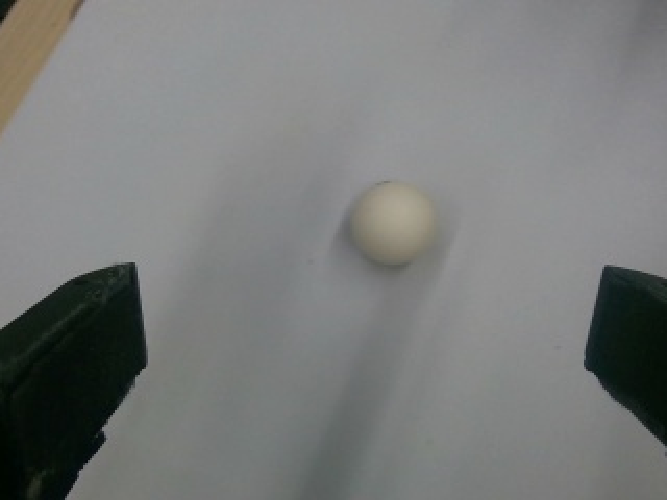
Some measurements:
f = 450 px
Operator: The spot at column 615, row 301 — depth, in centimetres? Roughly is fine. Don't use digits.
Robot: seven centimetres
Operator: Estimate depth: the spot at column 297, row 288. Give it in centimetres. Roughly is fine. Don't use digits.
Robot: twenty-four centimetres
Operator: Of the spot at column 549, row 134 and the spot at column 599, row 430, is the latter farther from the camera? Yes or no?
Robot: no
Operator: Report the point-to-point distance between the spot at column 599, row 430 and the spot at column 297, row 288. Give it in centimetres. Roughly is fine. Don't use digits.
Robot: sixteen centimetres
